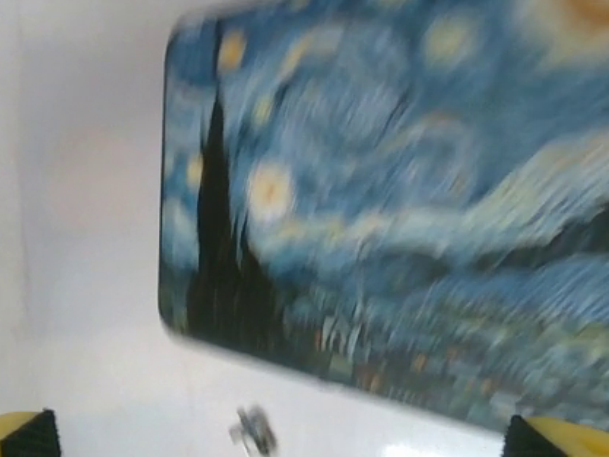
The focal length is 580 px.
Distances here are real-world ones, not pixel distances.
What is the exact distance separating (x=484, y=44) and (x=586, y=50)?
0.082 ft

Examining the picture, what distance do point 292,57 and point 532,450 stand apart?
14.4 centimetres

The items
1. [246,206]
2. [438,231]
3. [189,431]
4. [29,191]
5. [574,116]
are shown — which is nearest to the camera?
[574,116]

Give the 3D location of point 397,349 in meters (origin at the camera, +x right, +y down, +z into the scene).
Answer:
(0.027, 0.035, 0.169)

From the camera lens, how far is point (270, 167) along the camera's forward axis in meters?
0.198

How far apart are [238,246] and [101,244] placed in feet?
0.733

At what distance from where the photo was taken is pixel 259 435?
0.304m

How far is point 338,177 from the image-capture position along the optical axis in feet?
0.593

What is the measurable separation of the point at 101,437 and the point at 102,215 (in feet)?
0.521

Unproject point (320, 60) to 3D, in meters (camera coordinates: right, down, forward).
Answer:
(0.005, -0.054, 0.185)

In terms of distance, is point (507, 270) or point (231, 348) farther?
point (231, 348)

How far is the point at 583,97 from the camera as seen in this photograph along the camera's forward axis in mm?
137

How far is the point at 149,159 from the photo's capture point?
14.21 inches

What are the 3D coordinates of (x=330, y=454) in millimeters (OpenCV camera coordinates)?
(12, 109, 275)

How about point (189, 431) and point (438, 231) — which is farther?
point (189, 431)

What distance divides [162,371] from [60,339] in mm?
128

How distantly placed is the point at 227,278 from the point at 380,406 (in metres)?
0.099

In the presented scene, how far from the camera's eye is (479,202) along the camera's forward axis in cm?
15.3

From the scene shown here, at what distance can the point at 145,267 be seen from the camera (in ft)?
1.200

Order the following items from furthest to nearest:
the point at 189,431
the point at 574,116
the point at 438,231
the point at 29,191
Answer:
the point at 29,191
the point at 189,431
the point at 438,231
the point at 574,116

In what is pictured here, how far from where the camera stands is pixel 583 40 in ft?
0.451

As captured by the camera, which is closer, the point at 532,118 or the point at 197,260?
the point at 532,118

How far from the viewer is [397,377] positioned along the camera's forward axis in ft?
0.554
